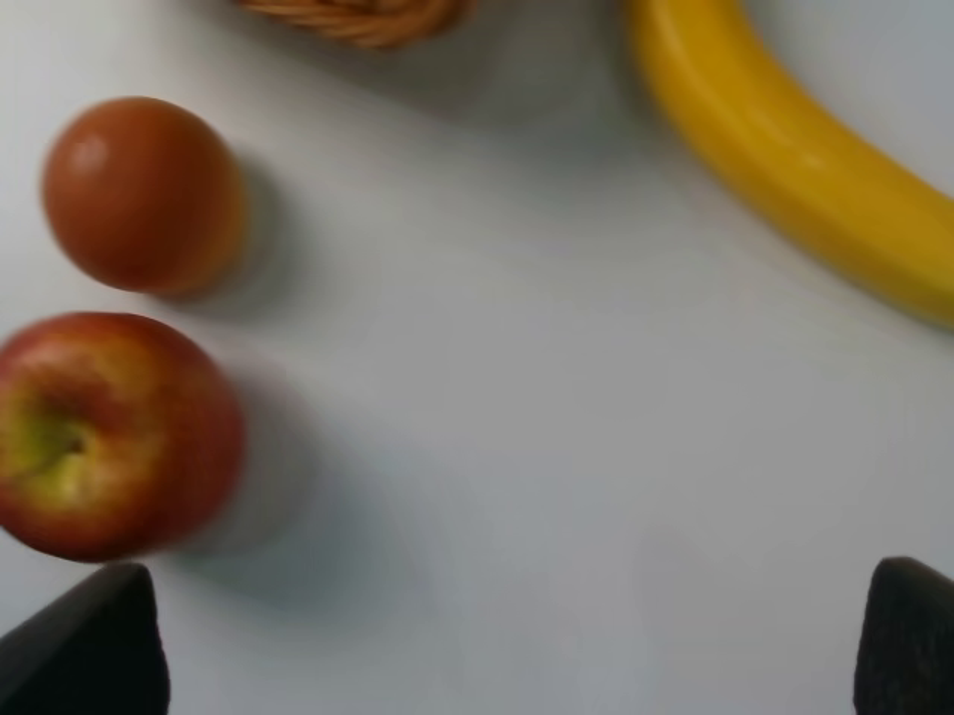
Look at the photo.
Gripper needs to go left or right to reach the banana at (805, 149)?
right
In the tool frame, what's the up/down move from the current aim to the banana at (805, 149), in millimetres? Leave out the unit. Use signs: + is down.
-23
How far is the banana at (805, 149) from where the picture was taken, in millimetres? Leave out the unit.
293
